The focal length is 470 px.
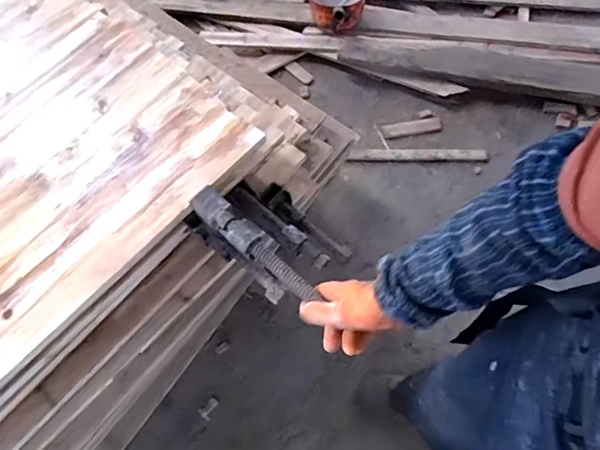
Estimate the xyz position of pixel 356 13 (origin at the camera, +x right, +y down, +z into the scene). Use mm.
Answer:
(204, -769, 1714)

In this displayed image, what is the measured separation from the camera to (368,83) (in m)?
1.717

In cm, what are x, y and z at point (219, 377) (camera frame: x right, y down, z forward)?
(-23.0, 43.7, 135.2)

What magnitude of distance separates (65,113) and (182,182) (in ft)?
0.849

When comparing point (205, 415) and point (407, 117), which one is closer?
point (205, 415)

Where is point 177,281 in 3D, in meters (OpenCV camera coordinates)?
(-0.223, 0.103, 0.855)

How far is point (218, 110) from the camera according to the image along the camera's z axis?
2.475 feet

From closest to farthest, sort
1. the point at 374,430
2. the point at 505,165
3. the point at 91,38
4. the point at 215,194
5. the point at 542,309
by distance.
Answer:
the point at 542,309 → the point at 215,194 → the point at 91,38 → the point at 374,430 → the point at 505,165

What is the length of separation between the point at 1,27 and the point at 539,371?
1040mm

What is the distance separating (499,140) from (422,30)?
51.9 centimetres

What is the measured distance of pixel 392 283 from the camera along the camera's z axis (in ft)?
1.684

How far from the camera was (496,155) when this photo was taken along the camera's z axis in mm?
1544

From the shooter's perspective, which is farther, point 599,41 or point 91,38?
point 599,41

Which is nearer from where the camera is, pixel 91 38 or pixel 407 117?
pixel 91 38

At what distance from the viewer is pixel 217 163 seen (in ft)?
2.350

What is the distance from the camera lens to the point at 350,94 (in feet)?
5.639

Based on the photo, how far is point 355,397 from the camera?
1.307m

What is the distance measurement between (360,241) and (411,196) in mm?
231

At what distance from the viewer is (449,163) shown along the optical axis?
1.567m

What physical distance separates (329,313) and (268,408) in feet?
2.845

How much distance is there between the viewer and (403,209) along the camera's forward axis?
148.6 centimetres

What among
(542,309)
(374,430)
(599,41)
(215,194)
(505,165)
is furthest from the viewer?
(599,41)

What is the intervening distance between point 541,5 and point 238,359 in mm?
1712
